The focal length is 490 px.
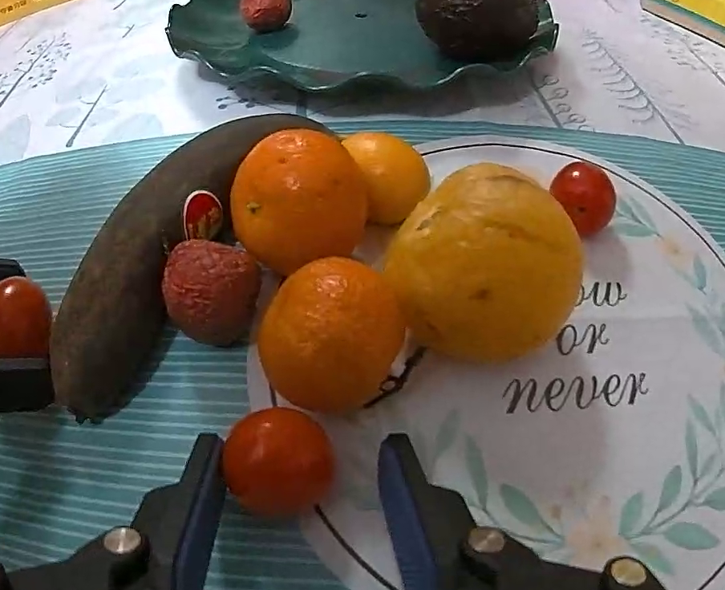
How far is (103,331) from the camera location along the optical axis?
0.416 ft

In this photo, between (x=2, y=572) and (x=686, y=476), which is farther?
(x=686, y=476)

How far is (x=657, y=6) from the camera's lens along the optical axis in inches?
13.67

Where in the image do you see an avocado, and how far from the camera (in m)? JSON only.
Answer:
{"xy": [476, 4], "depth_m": 0.214}

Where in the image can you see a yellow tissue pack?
(701, 0)

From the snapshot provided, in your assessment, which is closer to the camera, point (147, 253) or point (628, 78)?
point (147, 253)

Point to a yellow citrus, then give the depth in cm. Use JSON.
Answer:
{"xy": [484, 265], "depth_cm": 11.3}

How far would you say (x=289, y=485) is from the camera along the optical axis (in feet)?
0.339

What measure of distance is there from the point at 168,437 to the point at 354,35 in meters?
0.248

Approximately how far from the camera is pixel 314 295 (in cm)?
11.7

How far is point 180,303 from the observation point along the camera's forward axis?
0.428ft

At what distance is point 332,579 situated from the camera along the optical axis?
0.109 m

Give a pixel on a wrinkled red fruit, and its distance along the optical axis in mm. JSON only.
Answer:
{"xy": [266, 8], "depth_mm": 258}

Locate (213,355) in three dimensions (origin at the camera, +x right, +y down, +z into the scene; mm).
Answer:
(-46, 19, 147)

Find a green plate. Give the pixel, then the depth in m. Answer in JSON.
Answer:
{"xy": [340, 48], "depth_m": 0.259}

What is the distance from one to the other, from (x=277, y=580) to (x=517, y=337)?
87 mm

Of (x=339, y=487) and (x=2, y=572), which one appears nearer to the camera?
(x=2, y=572)

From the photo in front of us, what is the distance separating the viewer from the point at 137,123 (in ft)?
0.751

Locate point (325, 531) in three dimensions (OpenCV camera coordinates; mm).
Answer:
(-9, 61, 117)

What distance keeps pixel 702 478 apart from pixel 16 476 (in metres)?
0.220

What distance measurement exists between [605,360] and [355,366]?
0.088 m

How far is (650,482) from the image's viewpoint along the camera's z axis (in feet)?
0.399
